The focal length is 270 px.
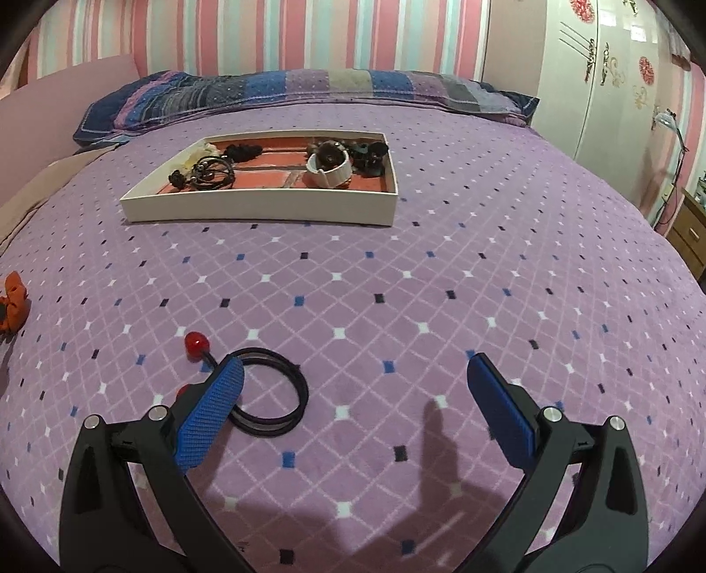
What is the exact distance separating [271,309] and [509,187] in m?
0.395

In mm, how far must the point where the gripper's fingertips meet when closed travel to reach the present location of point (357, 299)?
60

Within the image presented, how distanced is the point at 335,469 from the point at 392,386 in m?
0.054

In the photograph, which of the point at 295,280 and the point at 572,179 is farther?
the point at 572,179

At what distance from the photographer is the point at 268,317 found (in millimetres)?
168

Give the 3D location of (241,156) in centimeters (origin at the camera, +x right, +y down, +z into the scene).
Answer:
(-17.3, -19.4, 36.9)

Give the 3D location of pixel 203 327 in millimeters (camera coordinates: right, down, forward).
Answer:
(-96, 30, 157)

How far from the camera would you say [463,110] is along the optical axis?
3.006 feet

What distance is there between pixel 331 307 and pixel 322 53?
65.18 inches

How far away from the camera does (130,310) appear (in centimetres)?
16.0

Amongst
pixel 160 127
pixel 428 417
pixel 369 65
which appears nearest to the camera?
pixel 428 417

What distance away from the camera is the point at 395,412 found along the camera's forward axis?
0.127m

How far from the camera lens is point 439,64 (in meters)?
1.215

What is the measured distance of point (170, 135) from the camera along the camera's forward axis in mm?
628

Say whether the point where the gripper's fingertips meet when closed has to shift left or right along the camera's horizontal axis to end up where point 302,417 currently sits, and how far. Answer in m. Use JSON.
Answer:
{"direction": "left", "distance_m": 0.026}

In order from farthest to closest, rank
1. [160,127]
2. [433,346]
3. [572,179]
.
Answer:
[160,127], [572,179], [433,346]

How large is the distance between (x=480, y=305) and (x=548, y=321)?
6.3cm

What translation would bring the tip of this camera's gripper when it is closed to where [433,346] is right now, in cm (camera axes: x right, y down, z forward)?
(4.8, 0.3, 2.8)

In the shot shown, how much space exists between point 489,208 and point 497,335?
0.653ft

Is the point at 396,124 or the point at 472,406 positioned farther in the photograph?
the point at 396,124

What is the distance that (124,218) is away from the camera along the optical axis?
264 millimetres

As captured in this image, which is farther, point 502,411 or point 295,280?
point 295,280

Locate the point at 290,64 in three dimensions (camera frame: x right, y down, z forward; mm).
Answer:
(-359, -1259, 1185)

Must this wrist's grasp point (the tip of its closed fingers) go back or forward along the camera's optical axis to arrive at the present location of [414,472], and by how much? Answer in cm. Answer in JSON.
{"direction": "back", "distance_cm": 2.6}

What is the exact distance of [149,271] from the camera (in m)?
0.194

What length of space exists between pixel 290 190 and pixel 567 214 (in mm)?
406

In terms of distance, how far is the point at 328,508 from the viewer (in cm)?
8.9
